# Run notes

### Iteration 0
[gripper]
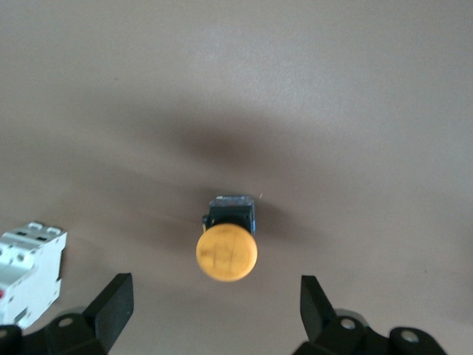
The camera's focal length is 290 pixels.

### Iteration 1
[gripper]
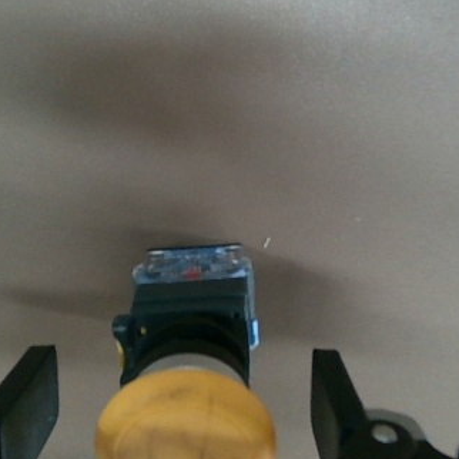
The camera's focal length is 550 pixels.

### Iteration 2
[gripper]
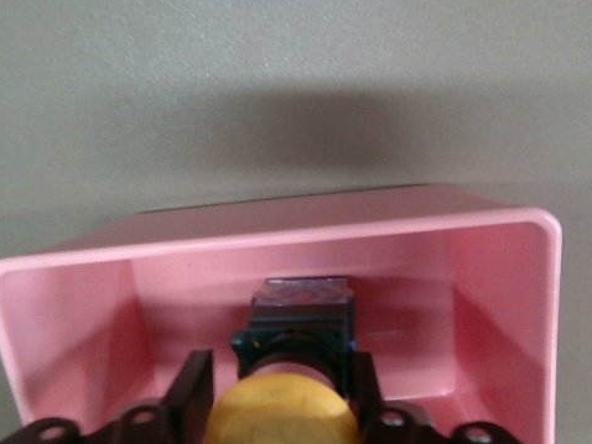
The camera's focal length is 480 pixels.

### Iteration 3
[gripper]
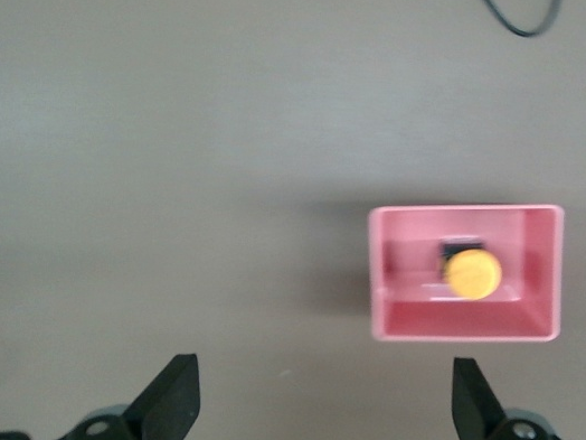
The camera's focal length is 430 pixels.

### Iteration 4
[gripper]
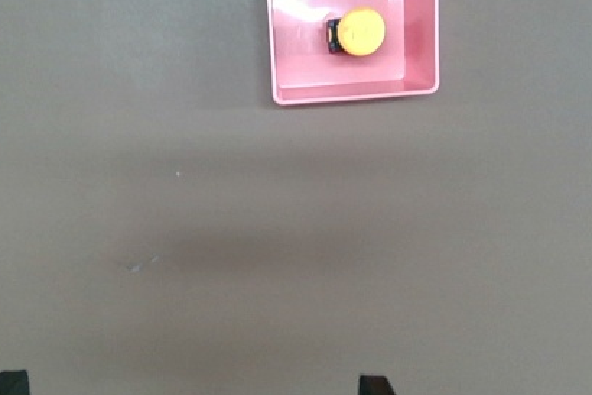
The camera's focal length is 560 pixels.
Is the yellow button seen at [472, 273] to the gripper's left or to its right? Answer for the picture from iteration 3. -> From what I can see, right.
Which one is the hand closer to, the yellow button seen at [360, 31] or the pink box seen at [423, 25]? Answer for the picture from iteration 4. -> Go with the yellow button.
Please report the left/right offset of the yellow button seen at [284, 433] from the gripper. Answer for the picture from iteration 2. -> Estimate: 0.3 cm right.
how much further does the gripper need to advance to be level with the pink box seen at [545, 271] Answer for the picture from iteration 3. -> Approx. 19.0 cm.
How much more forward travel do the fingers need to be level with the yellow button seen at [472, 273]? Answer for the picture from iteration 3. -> Approximately 16.6 cm.
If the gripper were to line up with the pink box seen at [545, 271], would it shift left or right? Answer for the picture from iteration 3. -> Right, I think.
